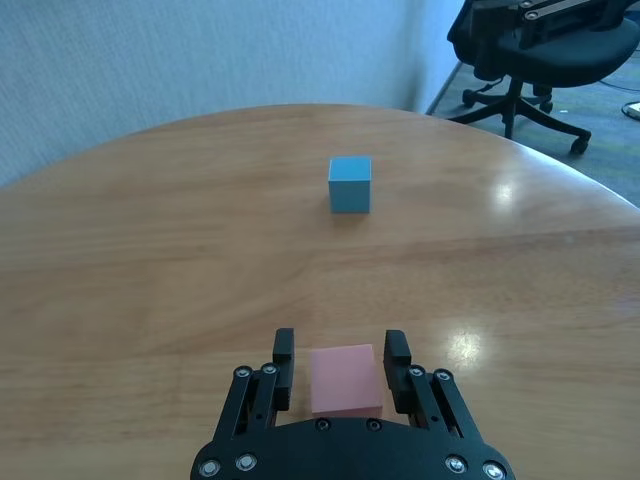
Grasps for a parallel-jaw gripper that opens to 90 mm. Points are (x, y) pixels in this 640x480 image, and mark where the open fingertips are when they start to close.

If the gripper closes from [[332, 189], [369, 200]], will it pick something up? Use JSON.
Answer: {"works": false, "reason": "too_narrow"}

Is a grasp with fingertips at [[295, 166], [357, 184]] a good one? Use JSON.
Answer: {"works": false, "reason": "finger_hits_object"}

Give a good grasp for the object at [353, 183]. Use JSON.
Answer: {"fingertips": [[317, 194], [385, 192]]}

